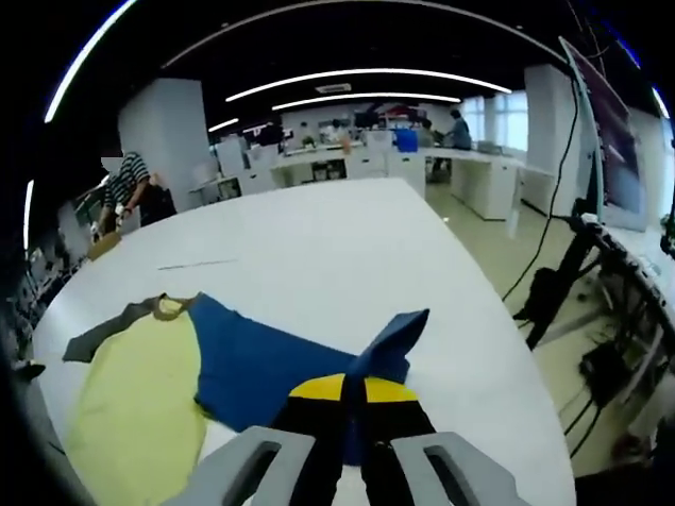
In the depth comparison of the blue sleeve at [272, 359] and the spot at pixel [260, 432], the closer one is the spot at pixel [260, 432].
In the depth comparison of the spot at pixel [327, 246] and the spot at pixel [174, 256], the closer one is the spot at pixel [327, 246].
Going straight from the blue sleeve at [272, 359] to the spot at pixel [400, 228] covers 0.372 meters.
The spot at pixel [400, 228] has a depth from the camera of 0.479 meters.
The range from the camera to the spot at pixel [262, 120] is 5.055 meters.
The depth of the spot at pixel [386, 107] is 5.082 meters.
